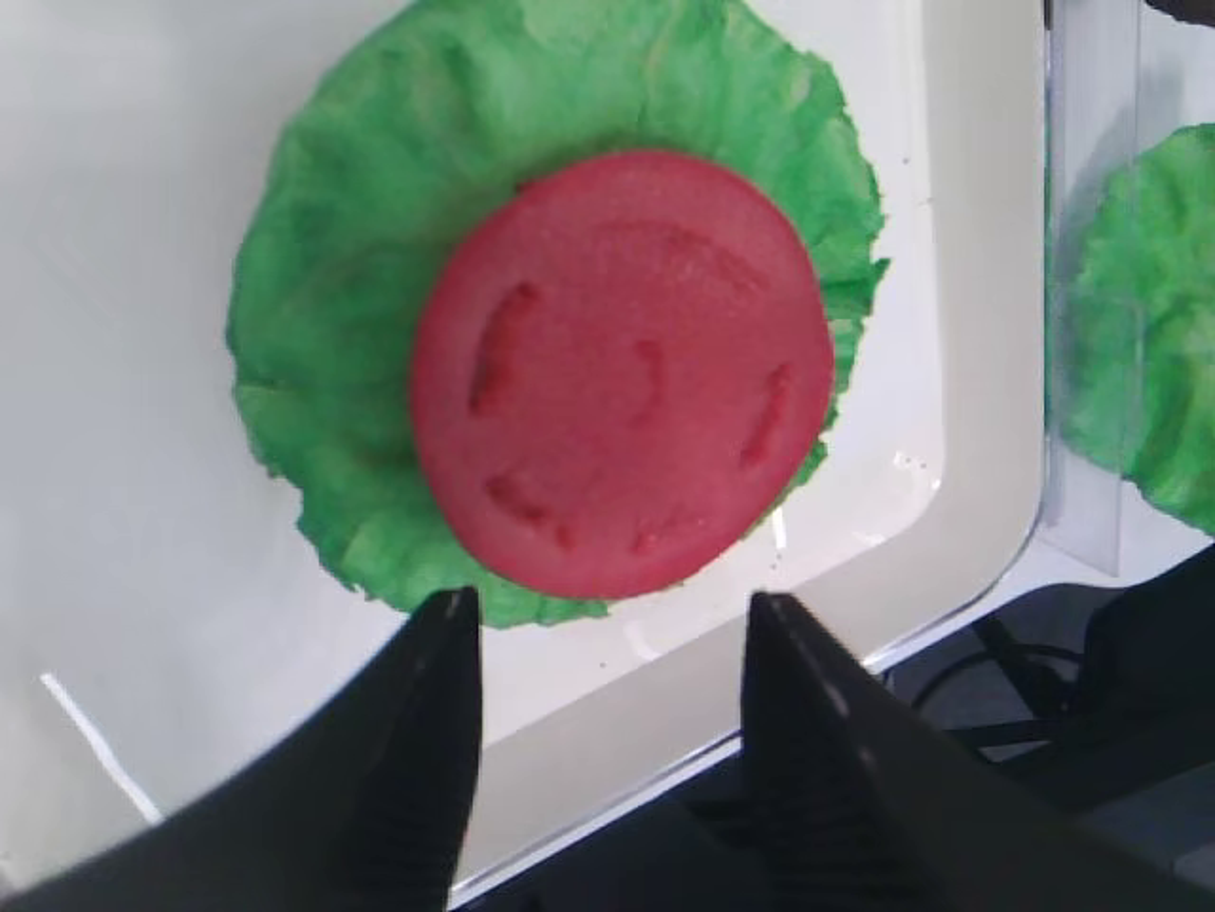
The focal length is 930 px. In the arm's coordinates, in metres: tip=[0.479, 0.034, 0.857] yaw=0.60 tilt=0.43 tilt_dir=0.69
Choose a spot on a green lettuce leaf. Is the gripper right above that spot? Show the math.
Green lettuce leaf: at (359, 249)
Where the gripper would land: (508, 502)
Offset right in the picture ≈ -0.020 m
Offset up in the picture ≈ 0.043 m
Picture right, in the arm's axes = (cos(yaw), sin(yaw)) = (cos(0.60), sin(0.60)) = (0.825, 0.565)
Picture up, in the arm's axes = (-sin(yaw), cos(yaw)) = (-0.565, 0.825)
Move = offset right × picture right + offset up × picture up = -0.020 × (0.825, 0.565) + 0.043 × (-0.565, 0.825) = (-0.041, 0.024) m
Goal = tip + move = (0.479, 0.034) + (-0.041, 0.024) = (0.438, 0.058) m
Distance to move = √((-0.041)² + 0.024²) = 0.048 m
Lined up (within 0.02 m)? 0.048 ≥ 0.02, so no
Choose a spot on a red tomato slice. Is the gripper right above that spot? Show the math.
Red tomato slice: at (625, 371)
Where the gripper would land: (508, 502)
Offset right in the picture ≈ 0.021 m
Offset up in the picture ≈ 0.021 m
Picture right, in the arm's axes = (cos(yaw), sin(yaw)) = (cos(0.60), sin(0.60)) = (0.825, 0.565)
Picture up, in the arm's axes = (-sin(yaw), cos(yaw)) = (-0.565, 0.825)
Move = offset right × picture right + offset up × picture up = 0.021 × (0.825, 0.565) + 0.021 × (-0.565, 0.825) = (0.005, 0.029) m
Goal = tip + move = (0.479, 0.034) + (0.005, 0.029) = (0.484, 0.063) m
Distance to move = √(0.005² + 0.029²) = 0.029 m
Lined up (within 0.02 m)? 0.029 ≥ 0.02, so no
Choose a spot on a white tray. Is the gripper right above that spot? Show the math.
White tray: at (150, 380)
Where the gripper would land: (508, 502)
Offset right in the picture ≈ -0.052 m
Offset up in the picture ≈ 0.020 m
Picture right, in the arm's axes = (cos(yaw), sin(yaw)) = (cos(0.60), sin(0.60)) = (0.825, 0.565)
Picture up, in the arm's axes = (-sin(yaw), cos(yaw)) = (-0.565, 0.825)
Move = offset right × picture right + offset up × picture up = -0.052 × (0.825, 0.565) + 0.020 × (-0.565, 0.825) = (-0.054, -0.013) m
Goal = tip + move = (0.479, 0.034) + (-0.054, -0.013) = (0.425, 0.021) m
Distance to move = √((-0.054)² + (-0.013)²) = 0.056 m
Lined up (within 0.02 m)? 0.056 ≥ 0.02, so no
